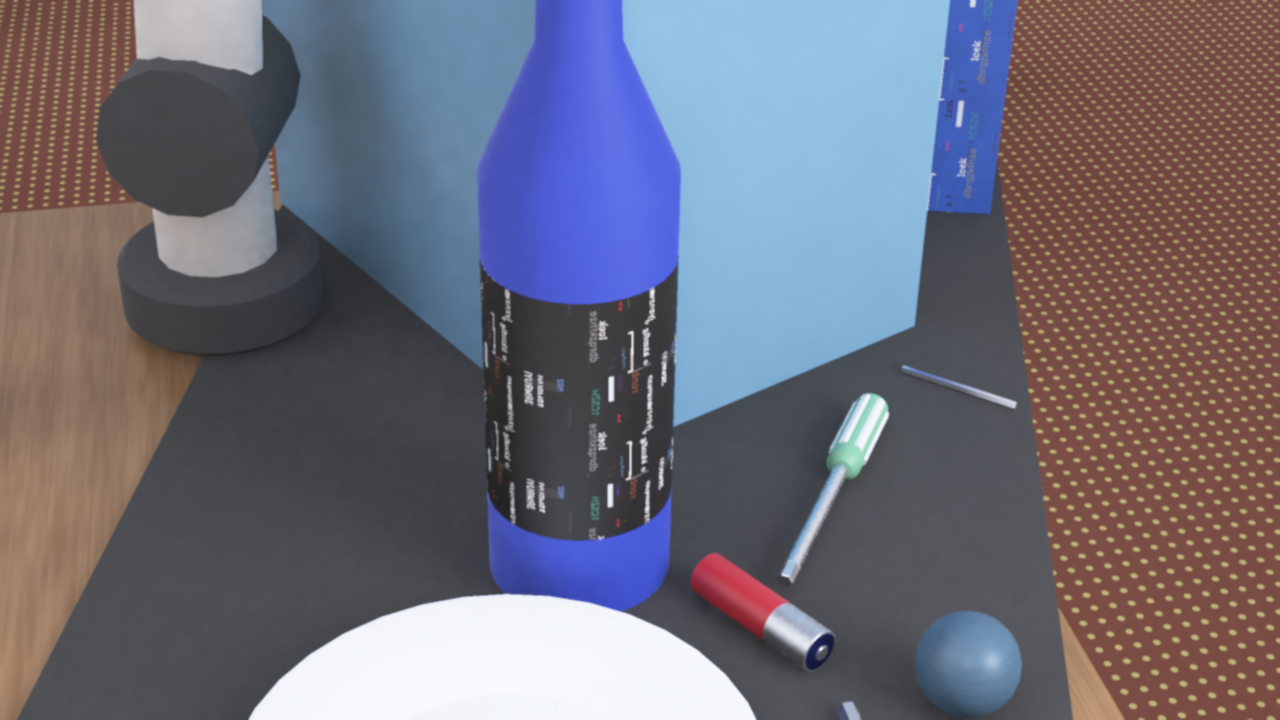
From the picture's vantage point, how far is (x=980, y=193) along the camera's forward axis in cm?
108.2

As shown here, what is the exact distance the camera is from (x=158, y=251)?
96.3 cm

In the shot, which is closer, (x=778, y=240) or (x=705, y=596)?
(x=705, y=596)

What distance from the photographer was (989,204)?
3.559ft

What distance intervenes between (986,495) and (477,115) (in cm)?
28.4

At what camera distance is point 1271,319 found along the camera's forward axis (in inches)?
100.00

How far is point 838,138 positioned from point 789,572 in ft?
0.686

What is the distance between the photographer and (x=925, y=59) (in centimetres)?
90.2

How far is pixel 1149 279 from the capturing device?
2621 mm

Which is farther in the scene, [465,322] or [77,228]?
[77,228]

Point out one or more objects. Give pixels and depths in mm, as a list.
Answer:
- ball (968, 664): 727 mm
- battery (763, 612): 776 mm

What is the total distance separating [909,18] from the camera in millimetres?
882

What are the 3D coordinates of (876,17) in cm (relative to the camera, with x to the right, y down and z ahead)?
(10.5, -15.2, 86.9)

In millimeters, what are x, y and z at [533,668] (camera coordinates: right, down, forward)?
(-41, 120, 758)

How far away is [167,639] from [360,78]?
1.017 ft

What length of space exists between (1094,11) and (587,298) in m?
2.855

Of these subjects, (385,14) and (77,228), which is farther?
(77,228)

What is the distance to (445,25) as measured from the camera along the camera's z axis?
87.0cm
